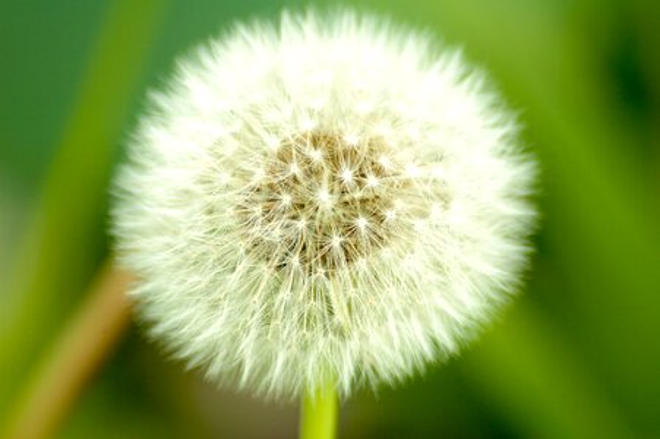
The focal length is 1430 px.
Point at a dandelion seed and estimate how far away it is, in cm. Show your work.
Location: (321, 205)
Endpoints: (119, 246), (531, 164)
Size in pixels = sqrt((531 - 119)^2 + (246 - 164)^2) = 420 px
Real size: about 4.5 cm
Depth = focal length * real size / size in pixels = 1430 * 4.5 / 420 = 15.3 cm
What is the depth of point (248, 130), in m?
0.154
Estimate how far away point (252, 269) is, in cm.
14.9
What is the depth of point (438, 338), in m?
0.151
